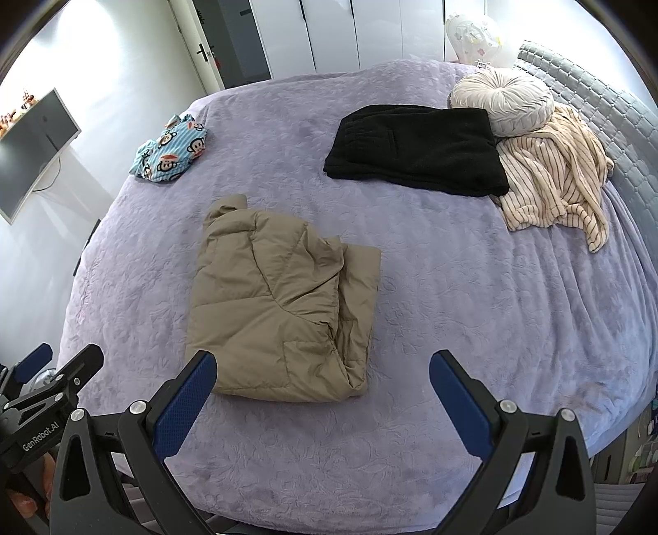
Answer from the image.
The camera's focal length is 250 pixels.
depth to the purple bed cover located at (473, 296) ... 38.4 cm
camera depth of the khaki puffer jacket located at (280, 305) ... 31.5 cm
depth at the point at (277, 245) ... 34.4 cm
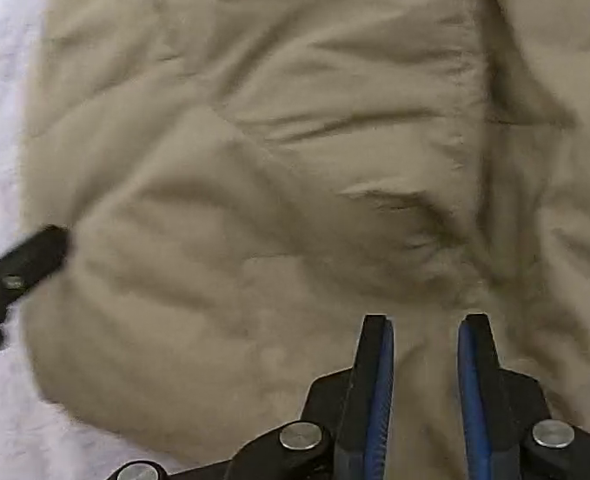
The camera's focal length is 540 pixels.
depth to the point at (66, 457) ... 31.7 cm
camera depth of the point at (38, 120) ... 21.4 cm
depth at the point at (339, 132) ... 13.5 cm
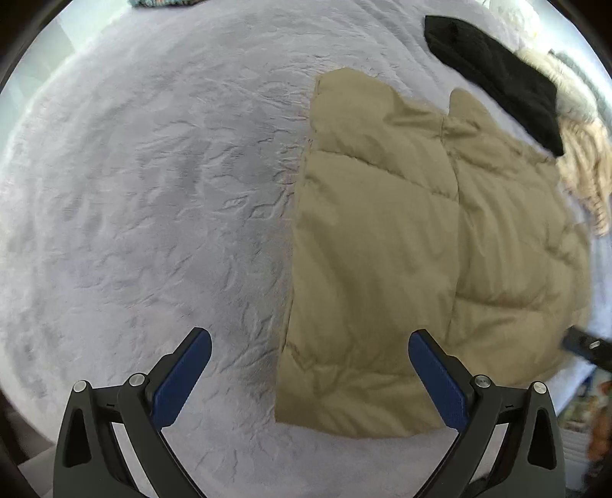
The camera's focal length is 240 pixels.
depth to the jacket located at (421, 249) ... 12.5 cm
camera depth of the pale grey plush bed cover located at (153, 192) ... 15.6 cm
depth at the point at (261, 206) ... 16.9 cm
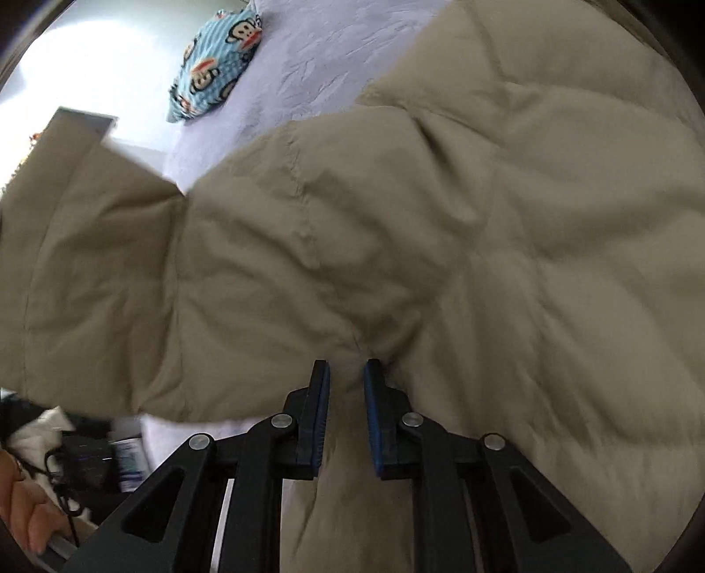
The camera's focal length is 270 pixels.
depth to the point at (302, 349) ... 13.1 cm
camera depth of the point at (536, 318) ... 8.3 cm
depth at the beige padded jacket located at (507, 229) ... 9.2 cm
